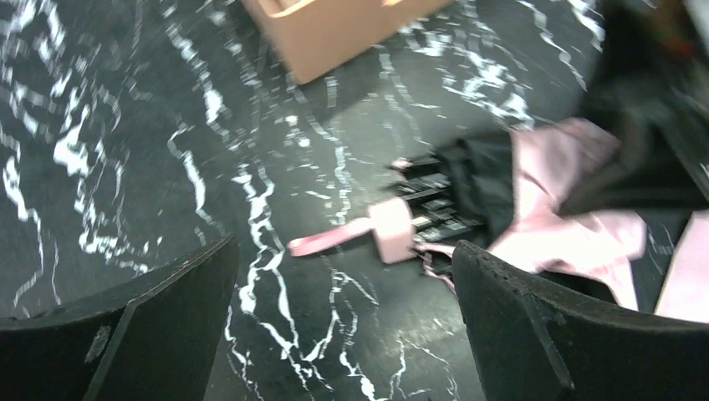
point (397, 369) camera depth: 27 cm
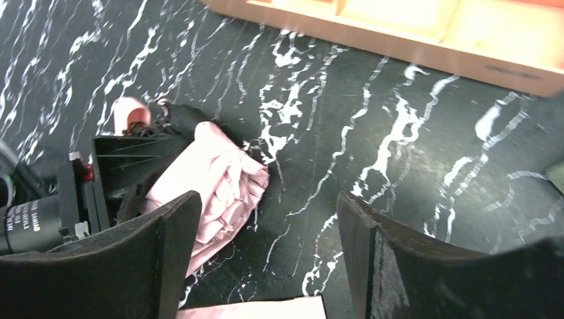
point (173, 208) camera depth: 11 cm
